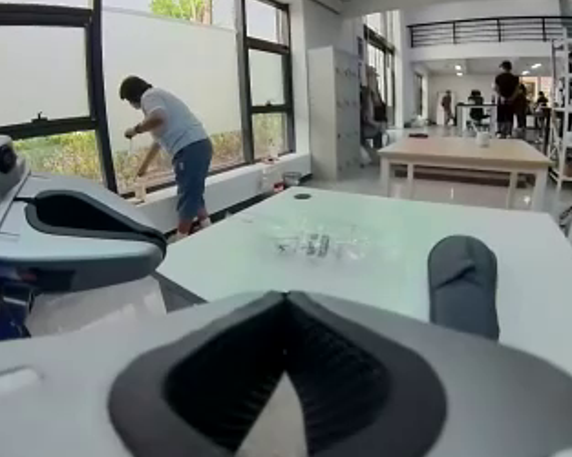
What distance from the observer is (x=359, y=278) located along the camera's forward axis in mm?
475

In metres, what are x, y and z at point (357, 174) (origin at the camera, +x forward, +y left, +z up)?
(4.131, -1.111, 0.809)

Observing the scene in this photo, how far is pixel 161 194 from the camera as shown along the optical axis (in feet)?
7.577

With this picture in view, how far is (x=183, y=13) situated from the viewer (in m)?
2.126

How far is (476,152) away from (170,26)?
2842 mm

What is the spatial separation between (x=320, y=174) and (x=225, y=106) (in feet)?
5.575

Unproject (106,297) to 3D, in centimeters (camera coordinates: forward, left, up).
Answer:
(174.4, 121.6, -52.0)

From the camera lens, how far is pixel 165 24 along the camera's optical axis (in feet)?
6.659

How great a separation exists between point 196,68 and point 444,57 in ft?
15.723

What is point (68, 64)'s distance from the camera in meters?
1.554

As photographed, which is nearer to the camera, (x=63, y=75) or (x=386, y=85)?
(x=63, y=75)

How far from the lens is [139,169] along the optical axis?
85.89 inches

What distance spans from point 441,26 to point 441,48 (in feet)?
1.445

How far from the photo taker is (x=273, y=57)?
10.804 ft

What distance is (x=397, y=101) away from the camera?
4.897 metres

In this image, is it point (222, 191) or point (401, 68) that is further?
point (401, 68)

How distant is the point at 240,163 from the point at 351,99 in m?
1.964

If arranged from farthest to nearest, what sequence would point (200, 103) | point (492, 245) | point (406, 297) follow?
1. point (200, 103)
2. point (492, 245)
3. point (406, 297)

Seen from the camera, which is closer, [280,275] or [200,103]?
[280,275]

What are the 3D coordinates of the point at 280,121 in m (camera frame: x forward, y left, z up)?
(3.727, 0.080, 1.522)

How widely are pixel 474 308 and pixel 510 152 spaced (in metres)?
1.643

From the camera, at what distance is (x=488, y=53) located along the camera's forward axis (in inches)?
148.10

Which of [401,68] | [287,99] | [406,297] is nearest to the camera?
[406,297]
